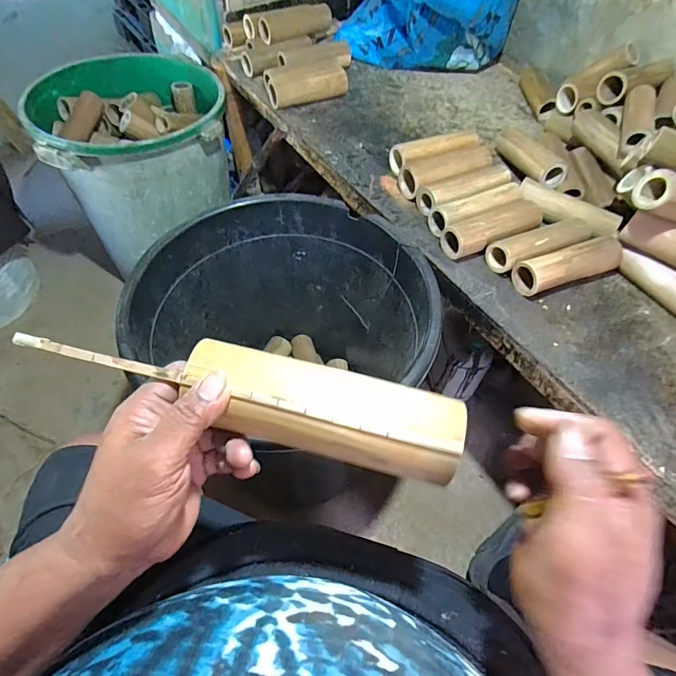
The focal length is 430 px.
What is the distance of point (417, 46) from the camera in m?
1.064

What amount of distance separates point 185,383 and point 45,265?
4.999ft

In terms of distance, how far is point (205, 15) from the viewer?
1140mm

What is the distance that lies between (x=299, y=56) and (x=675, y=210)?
0.870m

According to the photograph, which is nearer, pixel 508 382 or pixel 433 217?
pixel 433 217

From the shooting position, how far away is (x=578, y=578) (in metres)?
0.193

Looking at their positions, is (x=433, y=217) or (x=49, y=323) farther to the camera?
(x=49, y=323)

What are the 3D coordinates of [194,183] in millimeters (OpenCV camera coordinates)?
(-359, -386, 1064)

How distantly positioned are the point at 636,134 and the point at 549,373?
473mm

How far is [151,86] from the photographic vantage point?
117.1 cm

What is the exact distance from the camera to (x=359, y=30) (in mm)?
1074

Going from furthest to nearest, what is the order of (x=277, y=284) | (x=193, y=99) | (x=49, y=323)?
(x=49, y=323) > (x=193, y=99) > (x=277, y=284)

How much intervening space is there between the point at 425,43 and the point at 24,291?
1.310 m

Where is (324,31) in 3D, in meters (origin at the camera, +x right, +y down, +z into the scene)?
(-0.035, -0.801, 1.115)

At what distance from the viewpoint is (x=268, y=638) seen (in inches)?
9.38

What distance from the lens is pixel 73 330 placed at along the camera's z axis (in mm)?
1427

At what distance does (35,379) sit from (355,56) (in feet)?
3.907

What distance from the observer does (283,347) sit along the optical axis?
1056mm

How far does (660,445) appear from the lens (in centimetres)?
54.0

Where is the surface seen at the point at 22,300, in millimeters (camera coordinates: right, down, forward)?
(-935, -112, 1261)

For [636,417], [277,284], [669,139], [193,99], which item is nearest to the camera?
[636,417]

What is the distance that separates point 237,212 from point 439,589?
0.681m

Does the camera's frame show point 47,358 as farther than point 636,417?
Yes
